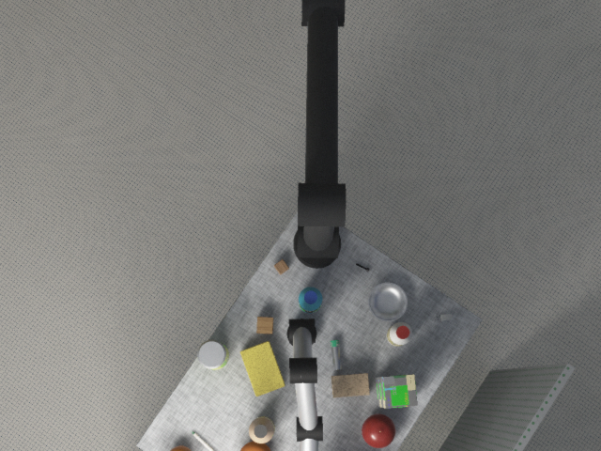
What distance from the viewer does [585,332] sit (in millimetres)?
3531

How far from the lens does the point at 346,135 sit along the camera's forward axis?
142.68 inches

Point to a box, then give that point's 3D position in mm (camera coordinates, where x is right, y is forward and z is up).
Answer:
(396,391), at (209, 2382, -360)

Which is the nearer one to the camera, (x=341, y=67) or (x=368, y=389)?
(x=368, y=389)

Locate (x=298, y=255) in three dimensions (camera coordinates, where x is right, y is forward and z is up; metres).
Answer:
(-0.005, 2.520, -0.068)

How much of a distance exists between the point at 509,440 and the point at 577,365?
3.350 feet

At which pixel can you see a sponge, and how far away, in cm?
(262, 368), 256.6 cm

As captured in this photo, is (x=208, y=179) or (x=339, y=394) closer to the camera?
(x=339, y=394)

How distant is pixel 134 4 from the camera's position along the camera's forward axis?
3688mm

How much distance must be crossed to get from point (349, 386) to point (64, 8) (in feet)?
5.967

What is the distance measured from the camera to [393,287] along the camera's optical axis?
2.620 meters

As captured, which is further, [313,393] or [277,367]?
[277,367]

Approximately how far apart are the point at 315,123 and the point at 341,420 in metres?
0.752

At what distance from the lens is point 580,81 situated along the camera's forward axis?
3.654 metres

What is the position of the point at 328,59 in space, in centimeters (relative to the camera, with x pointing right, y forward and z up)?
(5.9, 232.9, 35.2)

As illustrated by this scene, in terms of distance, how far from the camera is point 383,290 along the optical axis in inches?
103.46

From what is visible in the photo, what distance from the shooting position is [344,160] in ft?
11.850

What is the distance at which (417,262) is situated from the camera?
3.563 metres

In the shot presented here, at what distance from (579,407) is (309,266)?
52.21 inches
